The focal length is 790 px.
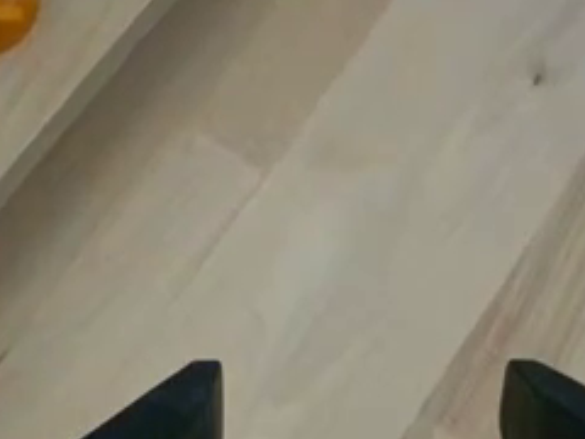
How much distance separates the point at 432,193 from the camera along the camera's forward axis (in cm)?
28.9

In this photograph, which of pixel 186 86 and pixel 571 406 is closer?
pixel 571 406

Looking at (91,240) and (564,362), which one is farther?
(91,240)

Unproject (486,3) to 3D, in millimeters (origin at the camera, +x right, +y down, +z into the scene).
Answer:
(75, -83, 310)

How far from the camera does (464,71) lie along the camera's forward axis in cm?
30.3

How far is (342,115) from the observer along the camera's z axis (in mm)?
302

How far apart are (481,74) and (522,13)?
0.03 m

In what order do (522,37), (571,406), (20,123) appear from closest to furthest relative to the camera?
1. (571,406)
2. (20,123)
3. (522,37)

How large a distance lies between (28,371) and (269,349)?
0.09 meters

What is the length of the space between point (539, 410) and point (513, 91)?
0.23m

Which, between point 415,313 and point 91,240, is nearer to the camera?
point 415,313

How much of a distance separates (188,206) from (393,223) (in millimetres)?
76

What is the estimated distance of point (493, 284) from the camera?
0.910 ft

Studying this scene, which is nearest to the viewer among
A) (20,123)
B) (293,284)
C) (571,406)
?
(571,406)

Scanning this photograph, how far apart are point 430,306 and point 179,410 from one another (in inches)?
7.87

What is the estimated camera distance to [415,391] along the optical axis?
0.881 ft

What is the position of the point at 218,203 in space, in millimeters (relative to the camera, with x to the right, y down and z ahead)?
(-28, -6, 296)

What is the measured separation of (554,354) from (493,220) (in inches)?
2.03

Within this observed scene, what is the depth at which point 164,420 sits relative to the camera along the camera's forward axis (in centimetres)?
8.4

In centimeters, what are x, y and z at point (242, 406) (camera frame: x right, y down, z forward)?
(-1.7, 6.5, 27.2)

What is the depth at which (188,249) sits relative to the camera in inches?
11.49

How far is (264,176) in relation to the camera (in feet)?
0.98

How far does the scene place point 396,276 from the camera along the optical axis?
281 millimetres
